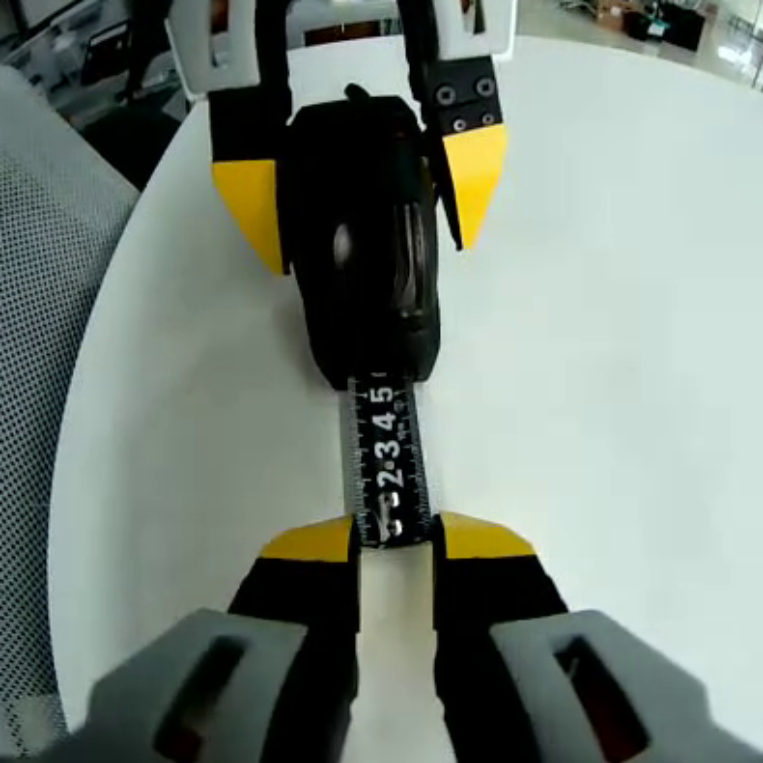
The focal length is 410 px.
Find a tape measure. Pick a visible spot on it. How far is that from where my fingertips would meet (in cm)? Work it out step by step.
Where the fingertips would meet: at (412, 511), depth ~ 12.5 cm
Tape measure: at (387, 485), depth ~ 12.0 cm
Ahead = object depth - fingertip depth = 12.0 - 12.5 = -0.5 cm
Right of the fingertips ~ -0.8 cm
Down from the fingertips ~ -1.2 cm
Total distance = sqrt(ahead**2 + right**2 + down**2) = sqrt((-0.5)**2 + (-0.8)**2 + (-1.2)**2) = 1.5 cm
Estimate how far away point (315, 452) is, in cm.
14.1
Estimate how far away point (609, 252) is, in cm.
19.3
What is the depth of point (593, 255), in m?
0.191
